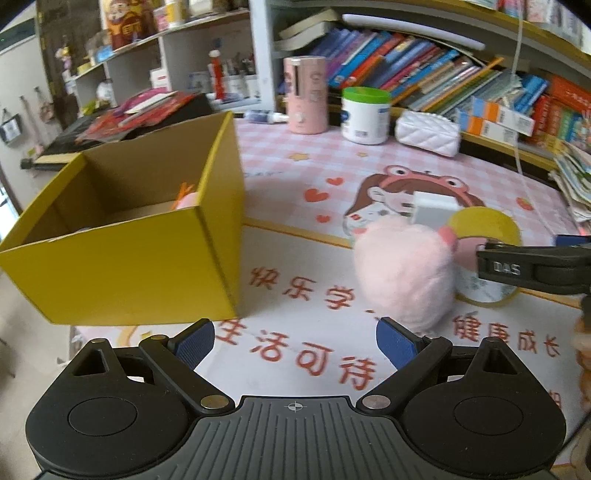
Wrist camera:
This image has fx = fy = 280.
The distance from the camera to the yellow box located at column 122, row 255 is 0.16 m.
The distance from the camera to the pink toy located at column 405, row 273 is 0.17 m.
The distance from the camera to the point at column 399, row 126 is 0.44 m.
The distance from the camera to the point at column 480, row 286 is 0.23 m.
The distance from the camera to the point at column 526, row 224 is 0.31 m.
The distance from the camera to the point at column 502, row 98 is 0.40 m.
